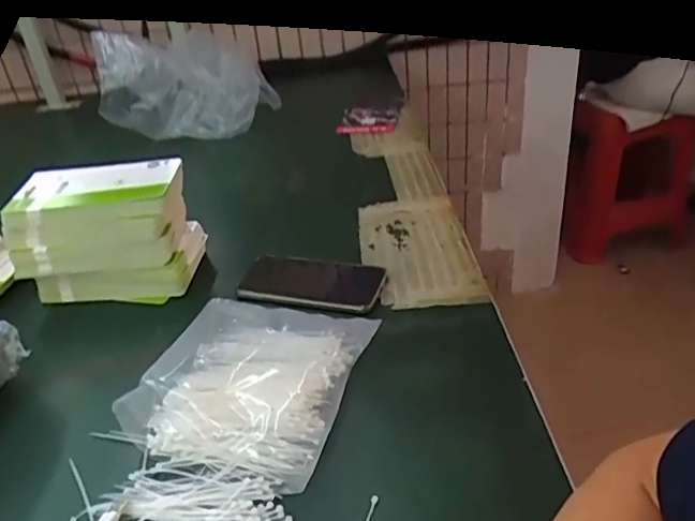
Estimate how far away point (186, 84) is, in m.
1.012
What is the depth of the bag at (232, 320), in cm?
55.8
